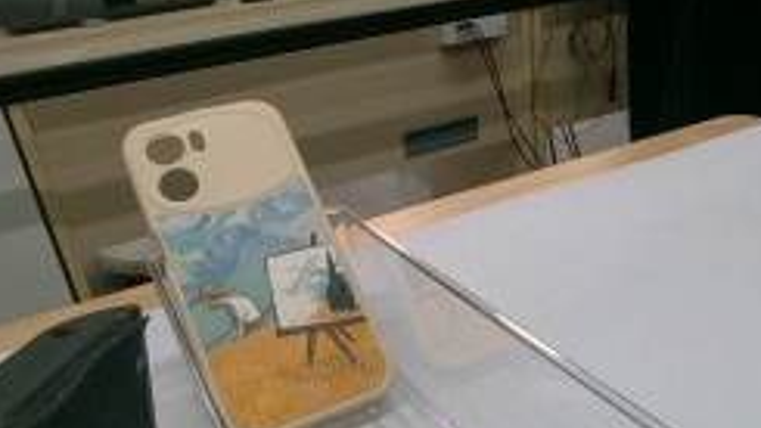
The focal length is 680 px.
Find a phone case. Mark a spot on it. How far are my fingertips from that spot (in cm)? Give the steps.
Where the fingertips would meet: at (456, 332), depth ~ 11.4 cm
Phone case: at (284, 342), depth ~ 29.8 cm
Ahead = object depth - fingertip depth = 29.8 - 11.4 = 18.4 cm
Right of the fingertips ~ -6.0 cm
Down from the fingertips ~ 1.7 cm
Distance = sqrt(ahead**2 + right**2 + down**2) = sqrt(18.4**2 + (-6.0)**2 + 1.7**2) = 19.4 cm
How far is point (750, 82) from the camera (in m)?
1.368
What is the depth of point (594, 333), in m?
0.347
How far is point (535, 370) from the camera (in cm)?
21.3
